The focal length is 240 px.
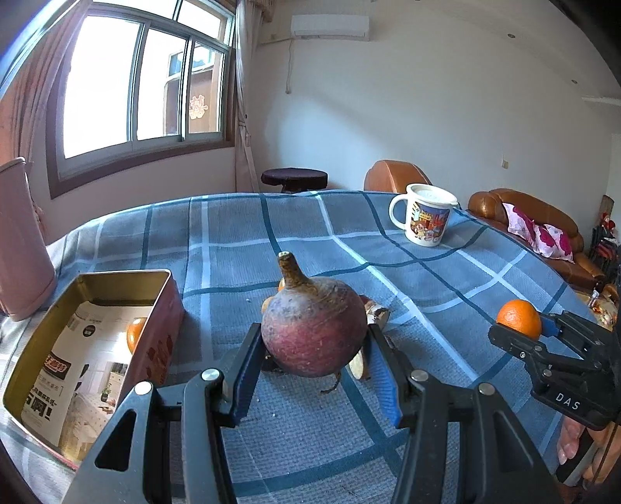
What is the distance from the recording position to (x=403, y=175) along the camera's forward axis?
1.28 meters

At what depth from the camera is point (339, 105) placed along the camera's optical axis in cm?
203.4

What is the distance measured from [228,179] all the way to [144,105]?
1.21 metres

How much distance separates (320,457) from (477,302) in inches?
10.75

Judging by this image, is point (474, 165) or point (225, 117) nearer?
point (225, 117)

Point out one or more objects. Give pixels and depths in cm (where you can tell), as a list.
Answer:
- desk [427, 271]: 32.9 cm
- small fruits [372, 310]
- round purplish-red fruit [313, 336]: 9.0 cm

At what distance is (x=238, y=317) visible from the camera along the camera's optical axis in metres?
0.22

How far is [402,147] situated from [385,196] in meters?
2.14

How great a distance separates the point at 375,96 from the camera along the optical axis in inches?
75.25

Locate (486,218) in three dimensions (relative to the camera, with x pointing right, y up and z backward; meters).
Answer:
(1.754, 0.489, -1.903)

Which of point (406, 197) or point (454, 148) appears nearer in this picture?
point (406, 197)

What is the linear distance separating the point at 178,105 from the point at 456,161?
8.865 feet

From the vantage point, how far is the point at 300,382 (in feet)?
0.56

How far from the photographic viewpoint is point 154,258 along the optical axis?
30.0cm

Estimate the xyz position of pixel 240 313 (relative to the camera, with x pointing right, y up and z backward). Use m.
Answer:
(-0.073, -0.047, -0.229)

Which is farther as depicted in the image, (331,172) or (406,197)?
(331,172)

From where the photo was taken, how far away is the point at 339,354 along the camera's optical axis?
0.09 meters

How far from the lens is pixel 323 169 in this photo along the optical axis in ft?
7.93
